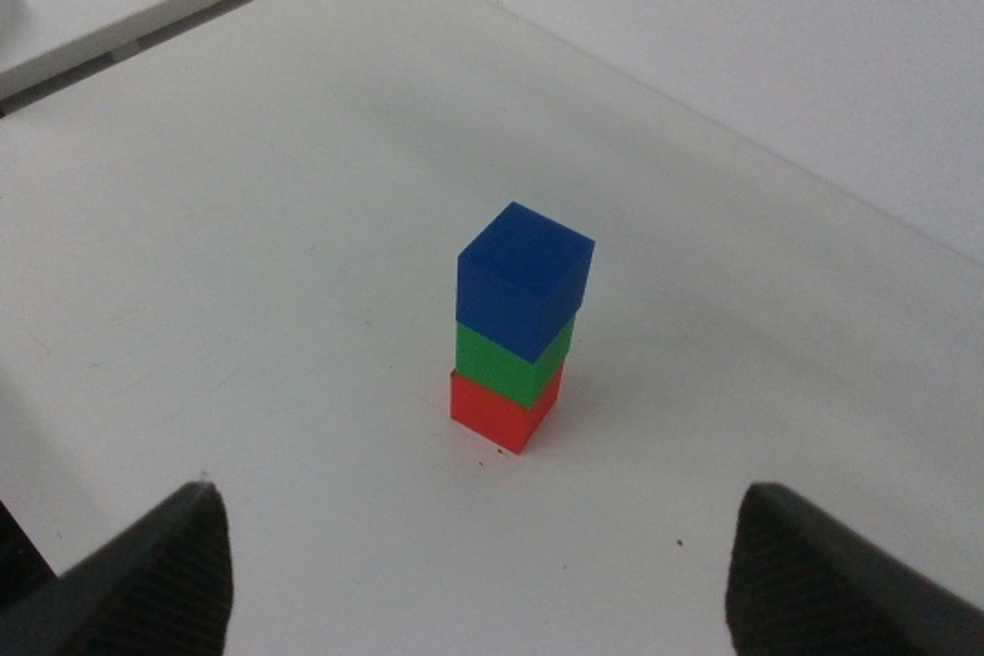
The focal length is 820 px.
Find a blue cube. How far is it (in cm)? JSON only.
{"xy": [522, 274], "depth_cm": 40.0}
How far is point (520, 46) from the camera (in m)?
0.793
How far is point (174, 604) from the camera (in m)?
0.098
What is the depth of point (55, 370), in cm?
53.4
